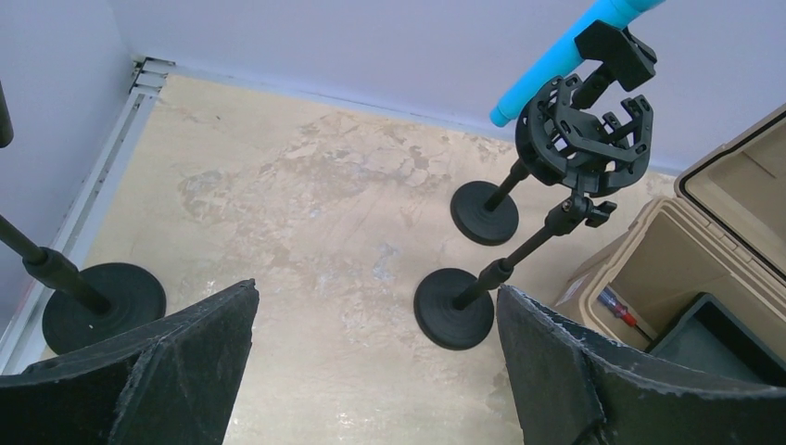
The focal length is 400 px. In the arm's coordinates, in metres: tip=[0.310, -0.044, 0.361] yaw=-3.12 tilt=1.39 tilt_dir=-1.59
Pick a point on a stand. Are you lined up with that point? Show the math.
Stand: at (500, 267)
Spot straight below the gripper: (315, 407)
Gap right in the picture ≈ 0.166 m
Gap up in the picture ≈ 0.118 m
Picture right, in the arm's axes = (cos(yaw), sin(yaw)) = (cos(-3.12), sin(-3.12)) = (-1.000, -0.022)
Picture up, in the arm's axes = (-sin(yaw), cos(yaw)) = (0.022, -1.000)
Move = gap right · picture right + gap up · picture up = 0.166 · (-1.000, -0.022) + 0.118 · (0.022, -1.000) = (-0.163, -0.122) m
Goal = tip + move = (0.310, -0.044) + (-0.163, -0.122) = (0.147, -0.166) m
Distance to move = √((-0.163)² + (-0.122)²) = 0.204 m
Lined up (within 0.02 m)? 0.204 ≥ 0.02, so no
